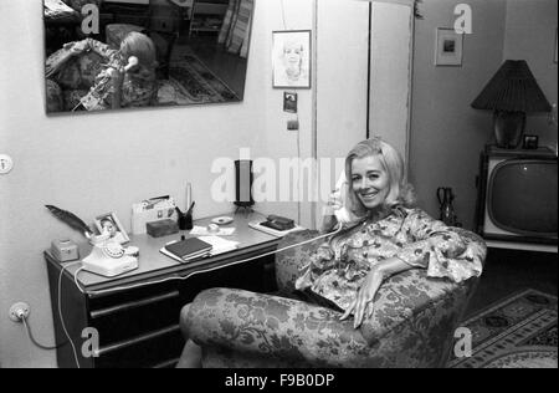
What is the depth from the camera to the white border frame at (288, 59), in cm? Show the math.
Edges: (291, 30), (291, 88)
Physical size parallel to the image plane ≈ 26.9 cm
Apparent size = 88 − 30 = 58 px
Focal length ≈ 530 px
Depth = focal length × physical size ÷ apparent size = 530 × 26.9 ÷ 58 = 245.8 cm
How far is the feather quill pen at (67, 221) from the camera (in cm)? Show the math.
Edges: (45, 204), (93, 234)
Physical size parallel to the image plane ≈ 21.9 cm
Apparent size = √((93 − 45)² + (234 − 204)²) = 57 px
Depth = focal length × physical size ÷ apparent size = 530 × 21.9 ÷ 57 = 203.6 cm
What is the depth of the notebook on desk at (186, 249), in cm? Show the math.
Edges: (165, 254), (210, 244)
Physical size parallel to the image plane ≈ 17.2 cm
Apparent size = √((210 − 165)² + (254 − 244)²) = 46 px
Depth = focal length × physical size ÷ apparent size = 530 × 17.2 ÷ 46 = 198.2 cm
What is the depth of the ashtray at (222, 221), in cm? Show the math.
Edges: (211, 220), (233, 220)
Physical size parallel to the image plane ≈ 10.3 cm
Apparent size = 233 − 211 = 22 px
Depth = focal length × physical size ÷ apparent size = 530 × 10.3 ÷ 22 = 248.1 cm
